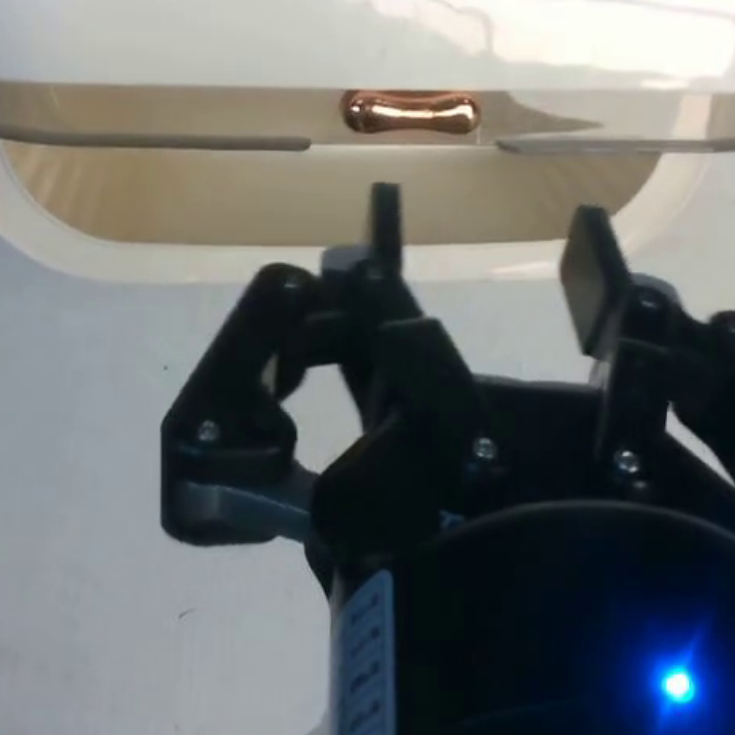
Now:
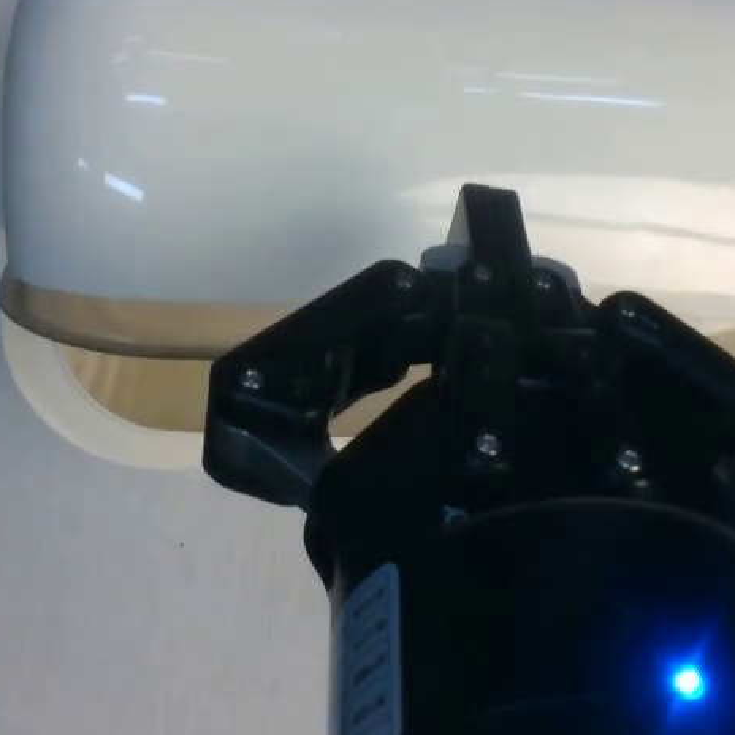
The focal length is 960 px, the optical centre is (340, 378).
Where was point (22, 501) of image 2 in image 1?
[8, 327]
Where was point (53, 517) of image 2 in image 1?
[39, 342]
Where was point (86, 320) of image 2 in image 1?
[7, 111]
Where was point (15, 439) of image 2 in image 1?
out of view
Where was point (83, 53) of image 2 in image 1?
out of view
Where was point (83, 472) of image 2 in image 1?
[65, 297]
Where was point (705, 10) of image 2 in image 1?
out of view
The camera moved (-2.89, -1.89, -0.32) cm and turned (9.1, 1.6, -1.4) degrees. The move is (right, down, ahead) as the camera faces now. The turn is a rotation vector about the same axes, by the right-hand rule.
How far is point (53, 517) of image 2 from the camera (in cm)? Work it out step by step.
In image 1: (39, 342)
Lens distortion: small
With the camera's turn undone = (39, 342) rotated by (-9.1, -1.6, 1.4) degrees = (6, 488)
Shift in x = 6 - 53 = -47 px
Pixels from centre = 6 - 340 = -334 px
Depth = (focal length · move right - pixels from centre · move ahead) / shift = (960 · (-2.89) - (-334) · (-0.32)) / (-47) = (-2774.4 - 106.88) / (-47) = -2881.28 / (-47) = 61.3 cm
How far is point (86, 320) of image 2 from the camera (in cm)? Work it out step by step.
In image 1: (7, 111)
Lens distortion: small
With the camera's turn undone = (7, 111) rotated by (-9.1, -1.6, 1.4) degrees = (-8, 260)
Shift in x = -8 - 86 = -94 px
Pixels from centre = -8 - 340 = -348 px
Depth = (focal length · move right - pixels from centre · move ahead) / shift = (960 · (-2.89) - (-348) · (-0.32)) / (-94) = (-2774.4 - 111.36) / (-94) = -2885.76 / (-94) = 30.7 cm
